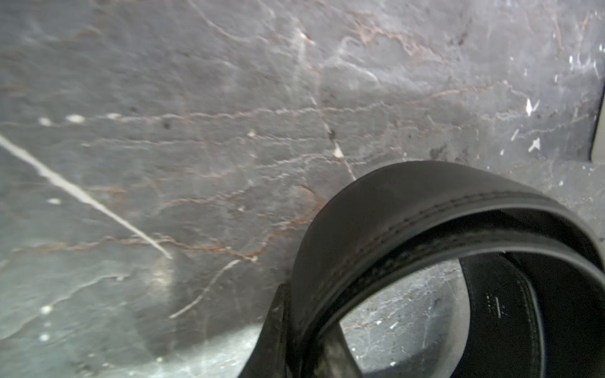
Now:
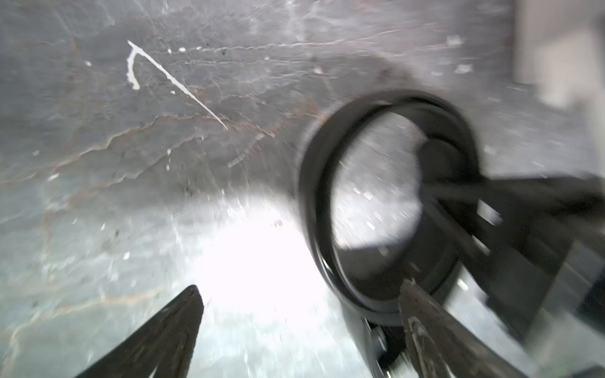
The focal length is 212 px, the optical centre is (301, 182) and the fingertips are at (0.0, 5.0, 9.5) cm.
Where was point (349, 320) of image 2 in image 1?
out of view
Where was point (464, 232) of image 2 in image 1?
out of view
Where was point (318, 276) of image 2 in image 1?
out of view
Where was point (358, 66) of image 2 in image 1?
[400, 144]
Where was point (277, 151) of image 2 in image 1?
[261, 283]
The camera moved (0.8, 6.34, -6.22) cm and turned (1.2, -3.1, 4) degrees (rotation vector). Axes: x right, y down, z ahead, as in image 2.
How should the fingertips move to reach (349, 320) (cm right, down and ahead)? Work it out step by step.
Same point in image 1: out of view, so can't triangulate
Estimated depth ≈ 18.7 cm
Right of the camera ≈ 4.2 cm
Down from the camera ≈ 11.4 cm
From the fingertips = (right, down, depth) - fingertips = (4.2, 11.4, 18.7) - (0.0, 5.0, 9.5) = (4.2, 6.4, 9.2) cm
Between the fingers? no
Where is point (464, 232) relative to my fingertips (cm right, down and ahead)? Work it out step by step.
Same point in image 1: out of view, so can't triangulate
Estimated depth ≈ 14.9 cm
Right of the camera ≈ 11.5 cm
Down from the camera ≈ 3.3 cm
From the fingertips = (right, down, depth) - fingertips = (11.5, 3.3, 14.9) - (0.0, 5.0, 9.5) = (11.5, -1.7, 5.4) cm
Between the fingers? no
